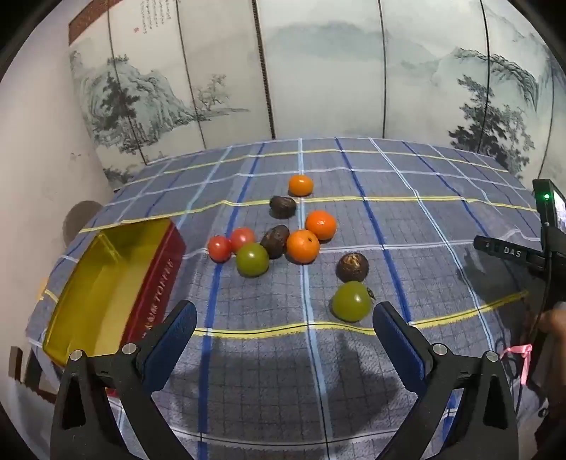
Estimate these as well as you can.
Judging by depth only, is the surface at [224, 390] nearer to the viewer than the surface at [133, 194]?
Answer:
yes
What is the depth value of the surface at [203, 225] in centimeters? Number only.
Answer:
33.6
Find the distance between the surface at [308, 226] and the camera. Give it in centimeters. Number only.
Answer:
25.5
